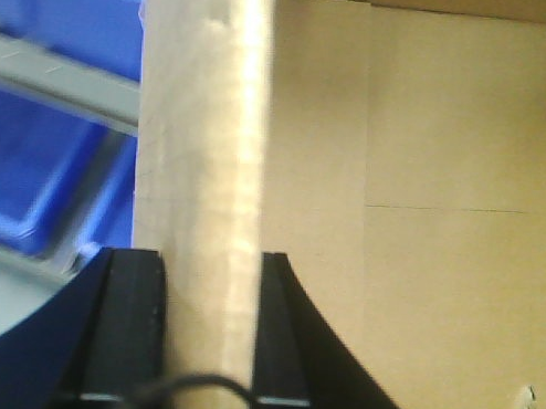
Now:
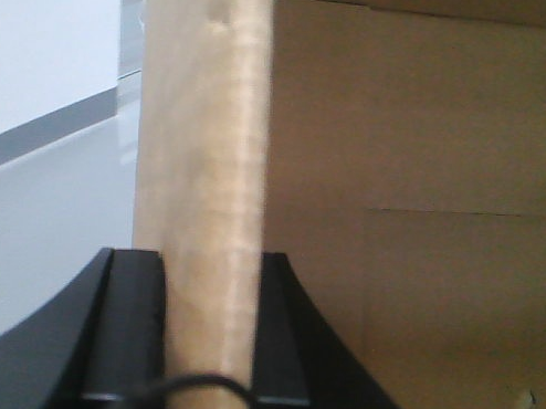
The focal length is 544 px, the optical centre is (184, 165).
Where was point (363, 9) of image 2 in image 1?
[362, 5]
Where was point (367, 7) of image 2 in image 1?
[367, 3]
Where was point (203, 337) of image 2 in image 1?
moved
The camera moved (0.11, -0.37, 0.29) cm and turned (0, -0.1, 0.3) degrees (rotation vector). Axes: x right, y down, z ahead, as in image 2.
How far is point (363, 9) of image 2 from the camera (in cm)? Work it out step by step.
In image 1: (362, 5)
Lens distortion: small
Corrected for the turn = (362, 5) rotated by (0, 0.1, -0.3) degrees = (362, 4)
Parallax in y = 4 − 9 = -5 px, too small to triangulate
Estimated depth ≈ 33.7 cm
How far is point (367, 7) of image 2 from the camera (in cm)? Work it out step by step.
In image 1: (367, 3)
Lens distortion: small
Corrected for the turn = (367, 3) rotated by (0, 0.1, -0.3) degrees = (367, 2)
Parallax in y = 2 − 7 = -5 px, too small to triangulate
Estimated depth ≈ 33.6 cm
